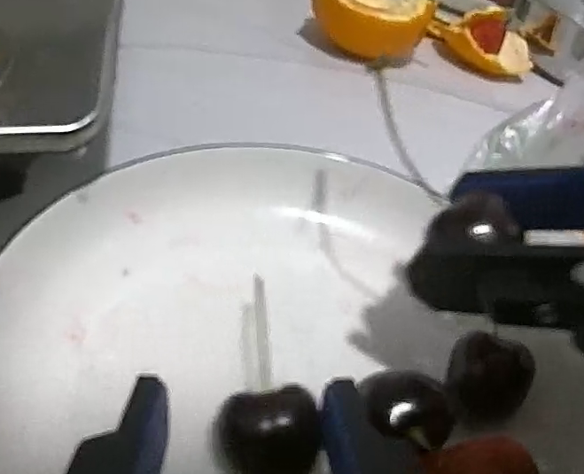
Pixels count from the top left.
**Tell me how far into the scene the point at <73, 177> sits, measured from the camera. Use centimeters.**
Close to 22.1 centimeters.

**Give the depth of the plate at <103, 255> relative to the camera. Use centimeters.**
Looks like 16.8 centimeters.

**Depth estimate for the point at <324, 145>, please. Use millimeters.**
I'd say 276 millimeters.

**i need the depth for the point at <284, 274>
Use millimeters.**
Estimated at 190 millimeters.

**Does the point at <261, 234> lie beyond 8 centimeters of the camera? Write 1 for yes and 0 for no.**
1

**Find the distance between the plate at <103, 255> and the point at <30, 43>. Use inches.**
It's about 2.9 inches.

